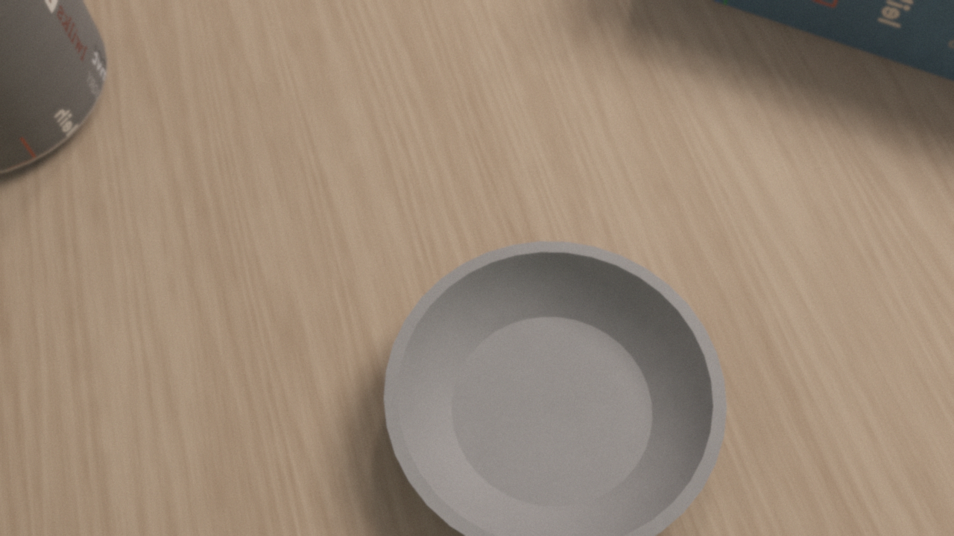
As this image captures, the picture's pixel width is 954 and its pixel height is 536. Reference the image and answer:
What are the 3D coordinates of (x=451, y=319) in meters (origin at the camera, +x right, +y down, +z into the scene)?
(-0.006, 0.012, 0.240)

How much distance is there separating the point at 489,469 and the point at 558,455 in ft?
0.05

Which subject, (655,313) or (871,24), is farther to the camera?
(871,24)

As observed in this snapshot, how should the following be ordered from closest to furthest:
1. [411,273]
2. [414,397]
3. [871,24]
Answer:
[414,397] < [411,273] < [871,24]

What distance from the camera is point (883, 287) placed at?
0.25 metres

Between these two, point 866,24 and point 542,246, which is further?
point 866,24

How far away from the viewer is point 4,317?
0.828 feet

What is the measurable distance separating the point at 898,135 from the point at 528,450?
5.43 inches

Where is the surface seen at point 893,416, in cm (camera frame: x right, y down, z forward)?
(9.9, 3.5, 23.7)

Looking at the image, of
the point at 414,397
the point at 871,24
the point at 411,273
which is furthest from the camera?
the point at 871,24

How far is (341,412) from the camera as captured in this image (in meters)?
0.24

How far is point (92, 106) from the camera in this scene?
10.89 inches

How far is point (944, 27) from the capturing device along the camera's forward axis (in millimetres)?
270

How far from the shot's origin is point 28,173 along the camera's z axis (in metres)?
0.27

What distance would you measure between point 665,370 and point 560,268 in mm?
35

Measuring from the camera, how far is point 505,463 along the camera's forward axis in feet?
0.75

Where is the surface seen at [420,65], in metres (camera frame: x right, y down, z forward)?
(-0.016, -0.059, 0.289)

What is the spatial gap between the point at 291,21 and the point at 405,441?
14.2cm

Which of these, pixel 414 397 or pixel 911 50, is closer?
pixel 414 397

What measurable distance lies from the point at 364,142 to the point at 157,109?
0.197 feet

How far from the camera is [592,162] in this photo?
273mm

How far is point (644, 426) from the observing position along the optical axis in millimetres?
233

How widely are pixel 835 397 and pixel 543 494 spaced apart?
75 millimetres
